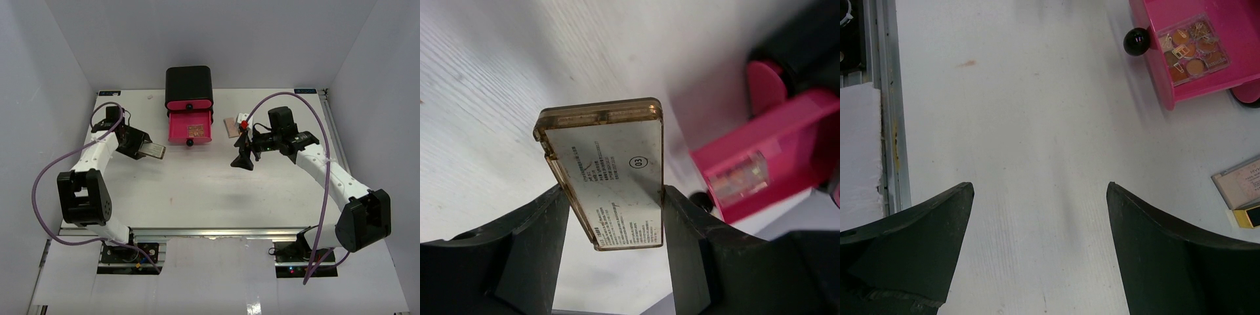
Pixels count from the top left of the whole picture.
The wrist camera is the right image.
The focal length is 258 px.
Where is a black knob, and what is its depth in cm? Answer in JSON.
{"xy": [1137, 41], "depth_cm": 28.8}
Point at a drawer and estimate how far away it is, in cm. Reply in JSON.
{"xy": [1161, 73], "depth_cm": 28.4}
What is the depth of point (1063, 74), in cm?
37.1
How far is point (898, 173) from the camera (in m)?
0.360
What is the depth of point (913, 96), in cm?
38.1
